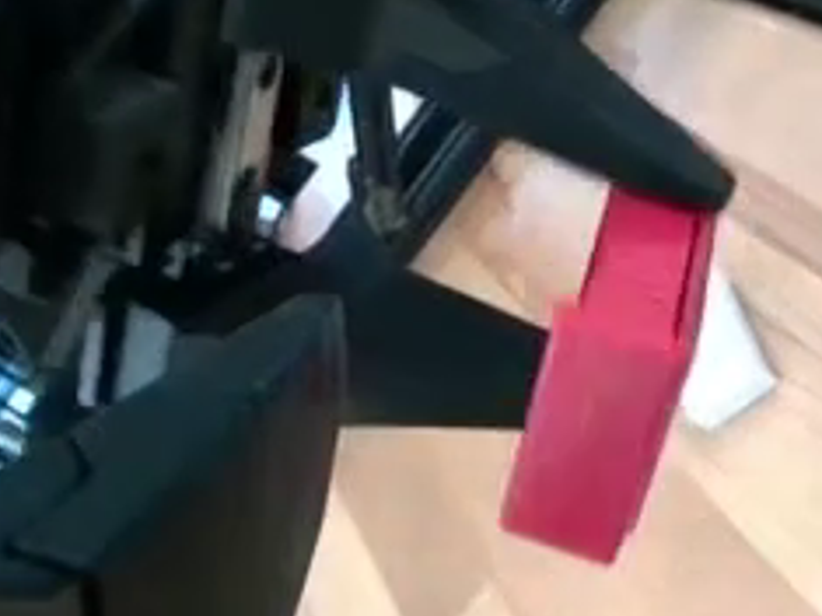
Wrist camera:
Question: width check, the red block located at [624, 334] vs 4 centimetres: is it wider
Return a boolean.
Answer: False

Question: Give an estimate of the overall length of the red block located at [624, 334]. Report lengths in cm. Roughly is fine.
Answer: 5 centimetres

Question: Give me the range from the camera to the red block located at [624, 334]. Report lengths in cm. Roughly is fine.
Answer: 14 centimetres

